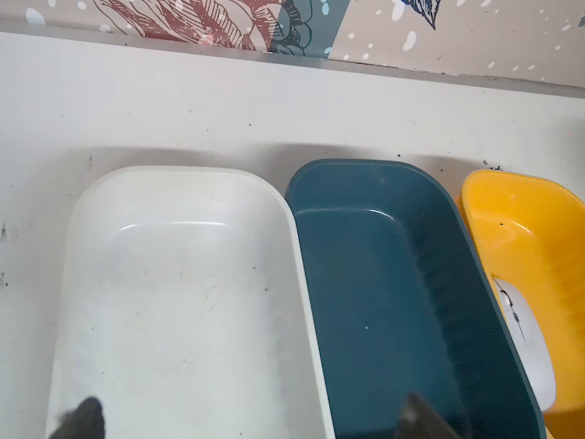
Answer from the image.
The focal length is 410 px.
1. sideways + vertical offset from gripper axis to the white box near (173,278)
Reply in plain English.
Aligning the claw with the white box near (173,278) in the gripper frame takes 6.2 centimeters left and 13.0 centimeters down.
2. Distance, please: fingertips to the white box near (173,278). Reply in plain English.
The straight-line distance between the gripper tips and the white box is 24.9 centimeters.
